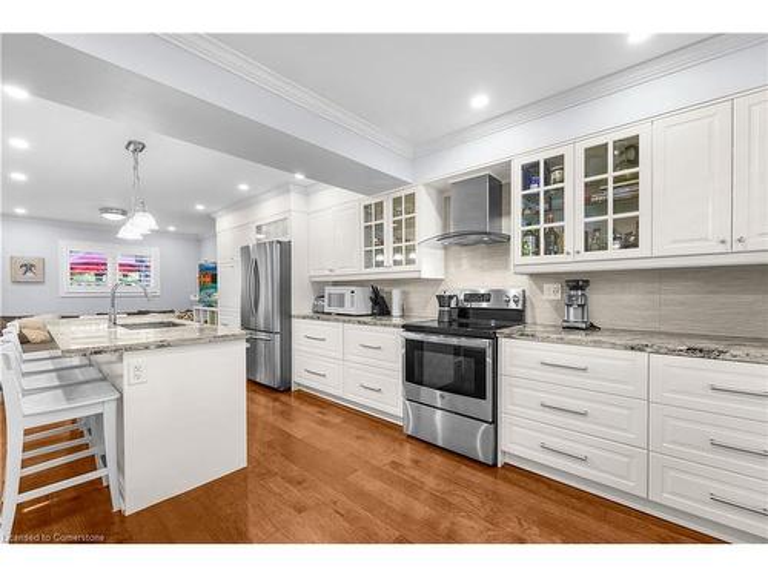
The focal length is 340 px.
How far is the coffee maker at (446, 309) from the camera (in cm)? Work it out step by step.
Edge pixels: (446, 292), (447, 323)
True size ≈ 26.4 cm
Size in pixels = √((447 - 446)² + (323 - 292)²) = 31 px
Distance from the camera = focal length × true size / size in pixels = 340 × 26.4 / 31 = 289.5 cm
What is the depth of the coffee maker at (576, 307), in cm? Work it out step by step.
Edge pixels: (579, 279), (578, 329)
True size ≈ 34.6 cm
Size in pixels = √((579 - 578)² + (329 - 279)²) = 50 px
Distance from the camera = focal length × true size / size in pixels = 340 × 34.6 / 50 = 235.3 cm
